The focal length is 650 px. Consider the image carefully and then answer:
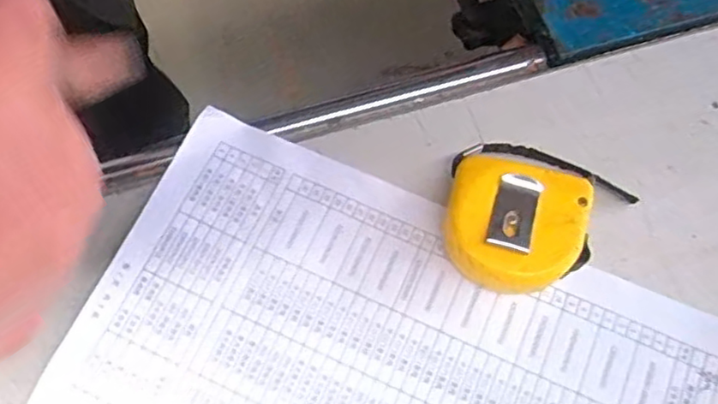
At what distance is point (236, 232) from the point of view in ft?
1.08

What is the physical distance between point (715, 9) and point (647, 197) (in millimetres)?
126

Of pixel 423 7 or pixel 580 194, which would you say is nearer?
pixel 580 194

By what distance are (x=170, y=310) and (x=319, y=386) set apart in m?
0.08

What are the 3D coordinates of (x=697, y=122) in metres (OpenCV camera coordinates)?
(0.181, -0.042, 0.349)

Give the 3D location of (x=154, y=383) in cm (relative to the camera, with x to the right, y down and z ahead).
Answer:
(-9.4, 8.4, 30.3)

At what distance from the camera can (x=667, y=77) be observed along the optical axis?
36.0cm

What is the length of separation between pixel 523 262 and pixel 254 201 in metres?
0.14

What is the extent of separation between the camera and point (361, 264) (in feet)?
1.06

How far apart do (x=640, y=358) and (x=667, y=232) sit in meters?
0.07

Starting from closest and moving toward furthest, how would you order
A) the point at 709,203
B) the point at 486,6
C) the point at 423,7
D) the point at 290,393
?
1. the point at 290,393
2. the point at 709,203
3. the point at 486,6
4. the point at 423,7

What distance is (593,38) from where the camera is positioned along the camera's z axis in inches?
14.48

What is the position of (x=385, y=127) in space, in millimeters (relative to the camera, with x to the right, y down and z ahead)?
(14, -40, 357)

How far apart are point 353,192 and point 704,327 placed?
0.592 ft

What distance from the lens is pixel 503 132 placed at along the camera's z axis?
0.34 metres

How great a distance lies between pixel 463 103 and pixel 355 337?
0.14 metres

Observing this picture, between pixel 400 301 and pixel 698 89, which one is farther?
pixel 698 89

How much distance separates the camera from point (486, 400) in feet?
0.99

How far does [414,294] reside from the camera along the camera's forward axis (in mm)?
319

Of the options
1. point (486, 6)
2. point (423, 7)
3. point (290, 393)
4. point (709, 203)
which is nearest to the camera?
point (290, 393)

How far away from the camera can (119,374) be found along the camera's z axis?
0.992ft

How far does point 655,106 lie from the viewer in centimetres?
35.3

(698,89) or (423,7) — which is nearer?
(698,89)
